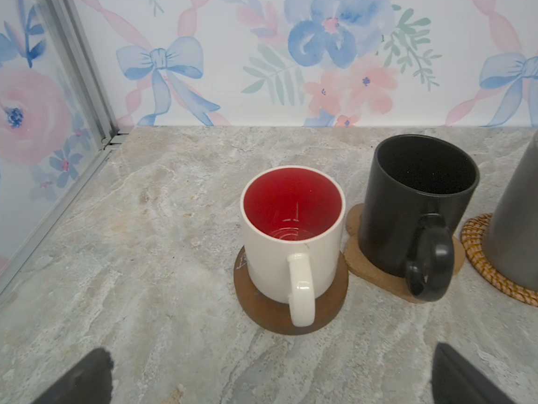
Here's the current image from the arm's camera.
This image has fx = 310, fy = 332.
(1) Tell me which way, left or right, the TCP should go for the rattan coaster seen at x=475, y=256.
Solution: right
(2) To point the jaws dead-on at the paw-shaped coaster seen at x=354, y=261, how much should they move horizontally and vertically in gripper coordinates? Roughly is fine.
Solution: right 4 in, down 4 in
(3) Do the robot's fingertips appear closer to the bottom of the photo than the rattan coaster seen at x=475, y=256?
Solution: yes
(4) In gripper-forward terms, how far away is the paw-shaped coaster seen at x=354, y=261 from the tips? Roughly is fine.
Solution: 7 in
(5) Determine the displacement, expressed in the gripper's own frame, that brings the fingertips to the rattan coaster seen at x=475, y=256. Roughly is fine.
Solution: right 8 in, down 4 in, forward 7 in
